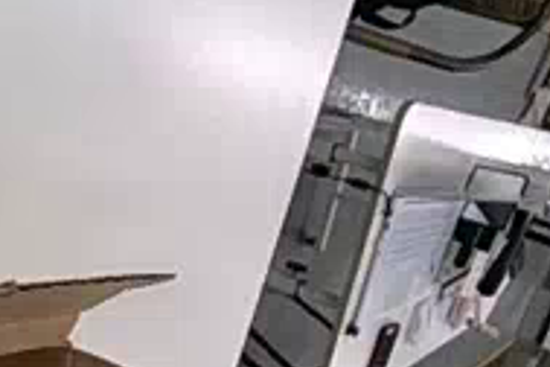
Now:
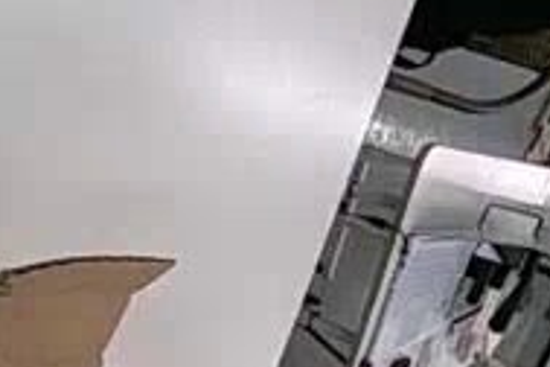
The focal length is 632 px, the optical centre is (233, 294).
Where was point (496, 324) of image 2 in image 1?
[485, 287]
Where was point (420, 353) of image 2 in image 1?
[410, 319]
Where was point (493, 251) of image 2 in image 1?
[479, 213]
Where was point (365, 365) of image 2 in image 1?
[351, 330]
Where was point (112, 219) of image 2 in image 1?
[52, 159]
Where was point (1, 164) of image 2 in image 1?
out of view
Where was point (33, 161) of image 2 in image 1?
out of view
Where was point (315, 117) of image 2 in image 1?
[271, 58]
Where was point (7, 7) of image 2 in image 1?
out of view
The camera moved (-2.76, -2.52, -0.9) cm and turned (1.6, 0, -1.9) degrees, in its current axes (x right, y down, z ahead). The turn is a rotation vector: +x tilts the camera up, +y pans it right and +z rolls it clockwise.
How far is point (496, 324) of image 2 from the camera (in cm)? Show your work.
Same point in image 1: (485, 287)
Lens distortion: small
With the camera's turn undone = (485, 287) rotated by (-1.6, 0, 1.9) degrees = (485, 313)
Parallax in x = 485 − 496 = -11 px
Pixels from centre = 485 − 233 = 252 px
Depth = (focal length × move right − pixels from centre × move ahead) / parallax = (632 × (-2.76) − 252 × (-0.9)) / (-11) = (-1744.32 − (-226.8)) / (-11) = -1517.52 / (-11) = 138.0 cm
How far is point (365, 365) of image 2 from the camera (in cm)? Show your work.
Same point in image 1: (351, 330)
Lens distortion: small
With the camera's turn undone = (351, 330) rotated by (-1.6, 0, 1.9) degrees = (350, 352)
Parallax in x = 350 − 365 = -15 px
Pixels from centre = 350 − 233 = 117 px
Depth = (focal length × move right − pixels from centre × move ahead) / parallax = (632 × (-2.76) − 117 × (-0.9)) / (-15) = (-1744.32 − (-105.3)) / (-15) = -1639.02 / (-15) = 109.3 cm
